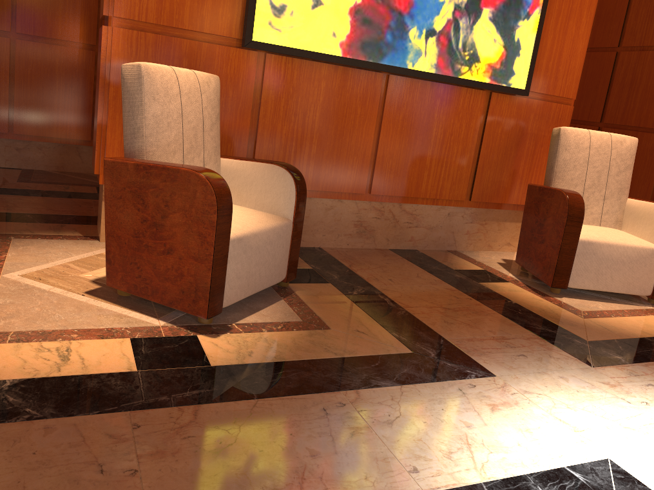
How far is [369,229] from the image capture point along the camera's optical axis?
3.75 meters

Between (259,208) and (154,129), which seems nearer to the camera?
(154,129)

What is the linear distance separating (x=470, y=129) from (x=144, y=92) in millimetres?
2296

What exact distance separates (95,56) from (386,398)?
13.5 feet

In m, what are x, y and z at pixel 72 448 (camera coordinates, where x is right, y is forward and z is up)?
(-0.63, 1.42, -0.50)

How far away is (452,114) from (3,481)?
126 inches

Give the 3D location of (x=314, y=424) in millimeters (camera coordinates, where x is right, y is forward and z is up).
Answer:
(-37, 1675, -520)

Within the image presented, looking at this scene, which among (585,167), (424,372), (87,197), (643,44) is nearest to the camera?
(424,372)

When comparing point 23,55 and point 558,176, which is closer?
point 558,176

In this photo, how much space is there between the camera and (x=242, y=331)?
223 cm

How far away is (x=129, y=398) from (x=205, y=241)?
650 millimetres

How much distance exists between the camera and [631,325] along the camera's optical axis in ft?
9.80

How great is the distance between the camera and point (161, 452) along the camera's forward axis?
57.4 inches

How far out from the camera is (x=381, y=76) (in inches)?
135

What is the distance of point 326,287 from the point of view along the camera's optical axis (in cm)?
289

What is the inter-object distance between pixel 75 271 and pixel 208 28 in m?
1.41

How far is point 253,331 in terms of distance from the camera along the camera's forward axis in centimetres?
225

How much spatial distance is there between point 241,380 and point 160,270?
0.62m

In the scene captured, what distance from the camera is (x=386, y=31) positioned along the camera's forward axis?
3301 millimetres

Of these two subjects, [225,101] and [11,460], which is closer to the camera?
[11,460]

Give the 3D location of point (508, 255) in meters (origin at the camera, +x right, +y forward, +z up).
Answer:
(1.32, 4.16, -0.08)

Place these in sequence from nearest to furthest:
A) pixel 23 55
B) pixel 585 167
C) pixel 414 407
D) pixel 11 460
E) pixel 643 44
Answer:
pixel 11 460
pixel 414 407
pixel 585 167
pixel 23 55
pixel 643 44

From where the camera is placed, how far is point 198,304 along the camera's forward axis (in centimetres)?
218
